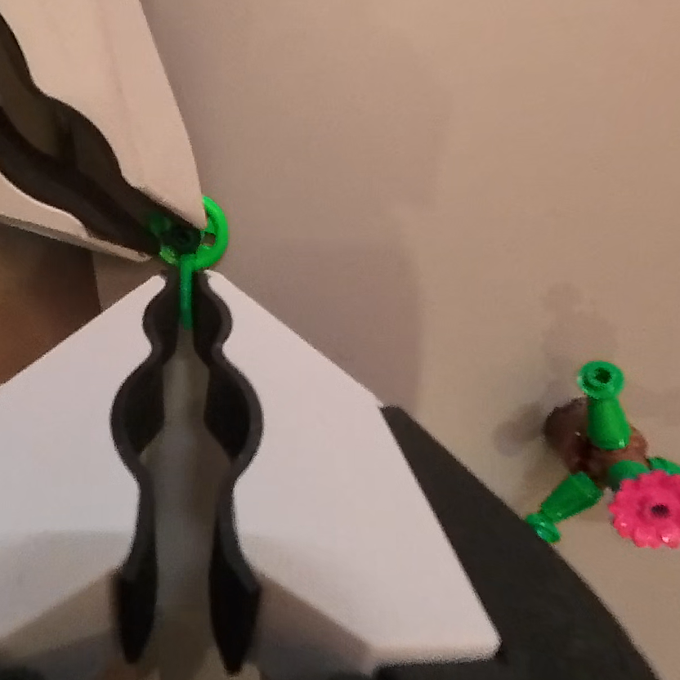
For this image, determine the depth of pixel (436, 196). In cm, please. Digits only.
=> 15.3
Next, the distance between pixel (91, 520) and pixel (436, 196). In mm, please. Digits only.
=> 108
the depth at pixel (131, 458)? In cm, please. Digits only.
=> 9.2
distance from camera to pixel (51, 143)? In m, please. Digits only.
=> 0.149
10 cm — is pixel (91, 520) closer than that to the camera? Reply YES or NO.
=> YES.
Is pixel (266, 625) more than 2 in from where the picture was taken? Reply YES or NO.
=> YES.
